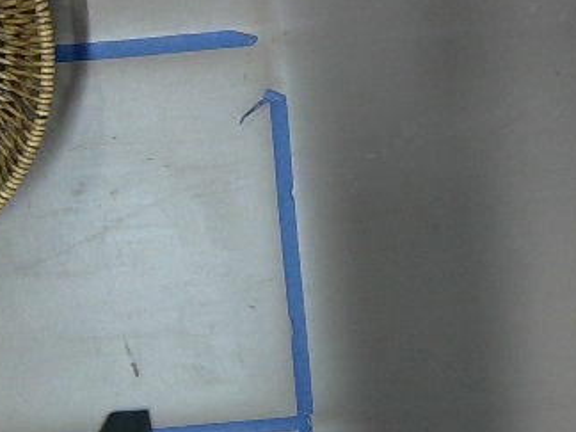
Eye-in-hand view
**depth from camera for the spot at pixel (336, 175)
(A) 224 centimetres (B) 47 centimetres (C) 487 centimetres (D) 103 centimetres**
B

**Could you estimate how far the spot at pixel (187, 64) is from the camera?
(A) 46 centimetres (B) 96 centimetres**
A

**So how far away from us is the spot at pixel (562, 56) in this picture?
(A) 94 centimetres (B) 45 centimetres**
B

**how far away is the spot at pixel (541, 294) from the camera in this shot
(A) 106 centimetres (B) 49 centimetres**
B

**For this image, determine the depth of the spot at pixel (253, 79).
(A) 46 centimetres (B) 132 centimetres (C) 78 centimetres (D) 223 centimetres**
A

**Could you estimate how far the spot at pixel (203, 365) is from the camera?
(A) 104 centimetres (B) 215 centimetres (C) 50 centimetres**
C

**Is the spot at pixel (237, 324) less than 20 centimetres out from the lens?
(A) No (B) Yes**
A

**What's the straight distance from the spot at pixel (562, 56) over to the spot at pixel (336, 175)?
(A) 14 centimetres (B) 2 centimetres (C) 7 centimetres (D) 4 centimetres**
A

